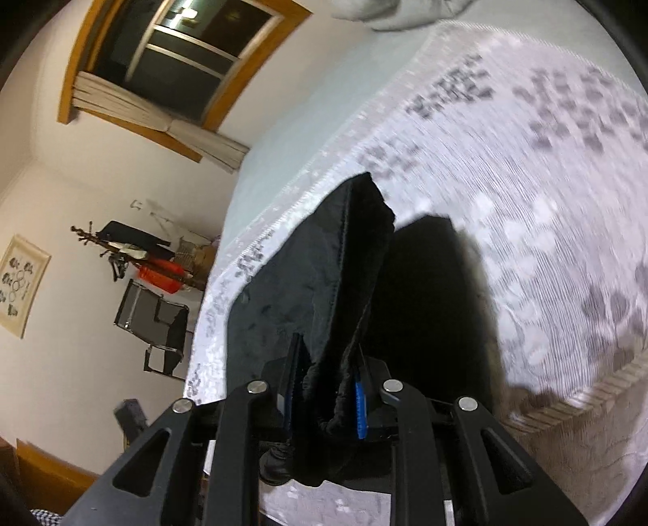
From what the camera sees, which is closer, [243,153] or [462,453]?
[462,453]

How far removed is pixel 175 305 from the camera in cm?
185.7

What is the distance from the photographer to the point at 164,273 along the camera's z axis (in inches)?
81.62

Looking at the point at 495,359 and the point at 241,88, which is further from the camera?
the point at 241,88

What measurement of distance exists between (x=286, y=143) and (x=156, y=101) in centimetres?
189.7

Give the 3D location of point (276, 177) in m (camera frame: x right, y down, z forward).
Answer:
(-0.169, -0.348, 0.826)

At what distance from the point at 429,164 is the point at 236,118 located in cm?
213.6

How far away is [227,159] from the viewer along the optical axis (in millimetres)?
1948

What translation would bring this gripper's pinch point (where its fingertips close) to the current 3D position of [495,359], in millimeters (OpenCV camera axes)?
(128, 27, 16)

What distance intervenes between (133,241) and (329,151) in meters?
2.115

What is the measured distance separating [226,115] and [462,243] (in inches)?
90.01

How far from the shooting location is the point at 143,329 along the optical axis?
4.824 feet

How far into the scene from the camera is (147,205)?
2309 millimetres

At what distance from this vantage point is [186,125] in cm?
162.2

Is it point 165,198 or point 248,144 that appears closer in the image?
point 248,144

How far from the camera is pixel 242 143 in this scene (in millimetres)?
1974

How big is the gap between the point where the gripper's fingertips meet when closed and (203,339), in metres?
0.762

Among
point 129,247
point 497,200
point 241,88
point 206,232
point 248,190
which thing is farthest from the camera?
point 206,232

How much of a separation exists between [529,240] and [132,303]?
6.786ft

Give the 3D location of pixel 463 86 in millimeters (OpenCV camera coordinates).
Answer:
(216, -291, 251)

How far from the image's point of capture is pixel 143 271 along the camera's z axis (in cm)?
193.4

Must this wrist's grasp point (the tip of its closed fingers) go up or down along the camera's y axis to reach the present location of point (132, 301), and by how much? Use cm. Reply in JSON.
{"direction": "down", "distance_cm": 16.0}

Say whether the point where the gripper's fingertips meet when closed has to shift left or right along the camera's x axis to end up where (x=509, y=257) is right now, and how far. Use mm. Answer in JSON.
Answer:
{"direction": "right", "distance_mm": 148}

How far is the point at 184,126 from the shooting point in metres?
1.616

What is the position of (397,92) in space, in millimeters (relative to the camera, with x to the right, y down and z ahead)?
(157, -390, 404)

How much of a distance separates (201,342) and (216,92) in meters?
2.033

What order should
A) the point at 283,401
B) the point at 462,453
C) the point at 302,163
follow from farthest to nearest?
the point at 302,163
the point at 283,401
the point at 462,453
